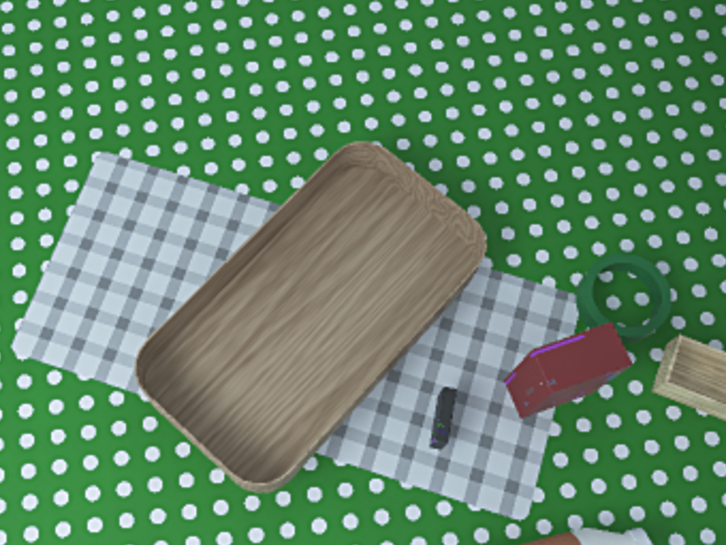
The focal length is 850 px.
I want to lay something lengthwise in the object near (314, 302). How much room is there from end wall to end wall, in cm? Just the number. 37.8
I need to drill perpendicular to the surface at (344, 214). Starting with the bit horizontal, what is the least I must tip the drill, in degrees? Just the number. 90
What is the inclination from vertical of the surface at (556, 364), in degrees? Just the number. 90
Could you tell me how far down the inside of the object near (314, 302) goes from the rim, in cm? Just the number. 5.5
